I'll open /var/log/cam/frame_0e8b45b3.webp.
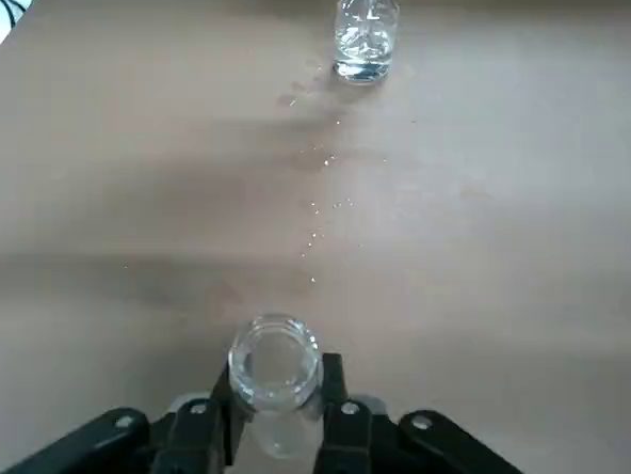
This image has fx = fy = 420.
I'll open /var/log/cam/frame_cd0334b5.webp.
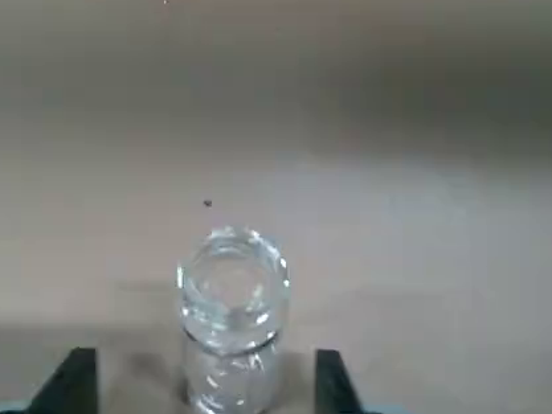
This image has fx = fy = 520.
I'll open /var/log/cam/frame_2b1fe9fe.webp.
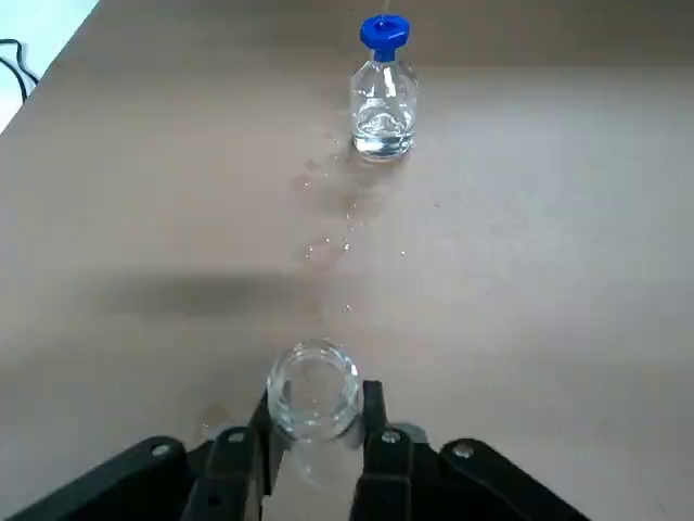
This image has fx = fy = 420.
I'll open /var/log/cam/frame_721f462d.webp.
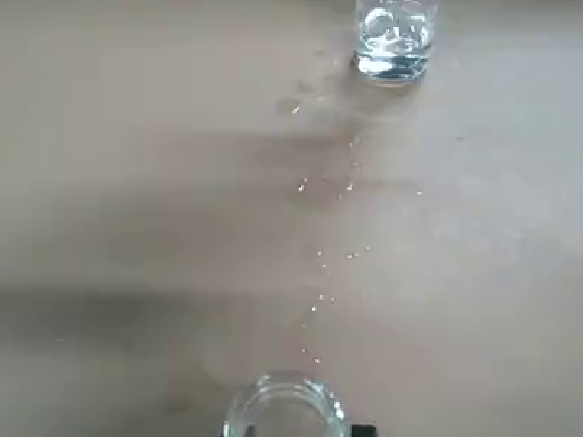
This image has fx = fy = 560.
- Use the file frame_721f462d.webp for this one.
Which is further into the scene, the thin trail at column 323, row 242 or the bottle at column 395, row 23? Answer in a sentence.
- For the thin trail at column 323, row 242 versus the bottle at column 395, row 23, the deeper object is the bottle.
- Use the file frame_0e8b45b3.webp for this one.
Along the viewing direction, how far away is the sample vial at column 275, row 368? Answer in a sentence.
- The sample vial at column 275, row 368 is at a depth of 0.134 meters.
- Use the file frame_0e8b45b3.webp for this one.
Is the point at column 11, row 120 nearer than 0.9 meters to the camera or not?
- yes
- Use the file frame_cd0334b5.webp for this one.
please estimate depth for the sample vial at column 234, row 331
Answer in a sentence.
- The z-distance from the camera to the sample vial at column 234, row 331 is 0.135 meters.
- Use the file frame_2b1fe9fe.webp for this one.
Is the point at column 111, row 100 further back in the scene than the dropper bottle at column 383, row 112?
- yes
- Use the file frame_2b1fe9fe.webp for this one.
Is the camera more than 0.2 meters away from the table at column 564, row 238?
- yes
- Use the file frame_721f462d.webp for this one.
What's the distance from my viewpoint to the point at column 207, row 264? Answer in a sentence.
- The camera sees the point at column 207, row 264 at a depth of 0.324 meters.
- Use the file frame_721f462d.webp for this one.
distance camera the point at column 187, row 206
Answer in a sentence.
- By my estimate, the point at column 187, row 206 is 0.352 meters from the camera.
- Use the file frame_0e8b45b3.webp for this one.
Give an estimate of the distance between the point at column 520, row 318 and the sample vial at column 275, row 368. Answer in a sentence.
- The vector from the point at column 520, row 318 to the sample vial at column 275, row 368 has a length of 0.203 meters.
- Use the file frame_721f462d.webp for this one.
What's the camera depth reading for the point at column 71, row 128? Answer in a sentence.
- The point at column 71, row 128 has a depth from the camera of 0.405 meters.
